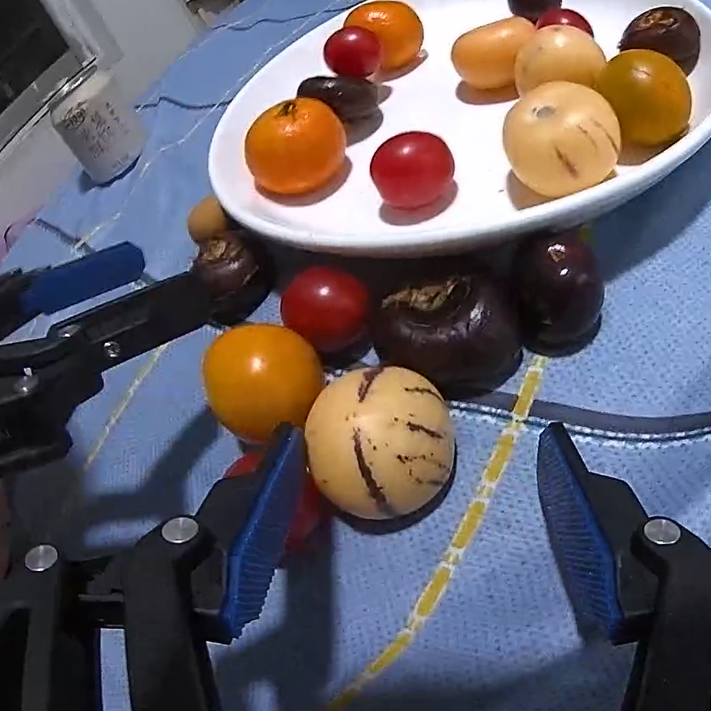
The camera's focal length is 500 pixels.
In the real world, how wide is the red tomato at (414, 164)? Give it in centimetres.

3.0 centimetres

Report the depth value at the red tomato at (414, 164). Give it in centimetres.

17.4 centimetres

What distance separates the dark purple fruit at (667, 28) from the red tomato at (414, 164)? Give it in centimetres.

13.4 centimetres

What is the distance between the camera and the white plate? Give it in centimetres.

20.1 centimetres

how far away is the white plate at (346, 220) from the orange at (401, 32)
Give it in centimetres.

12.9 centimetres

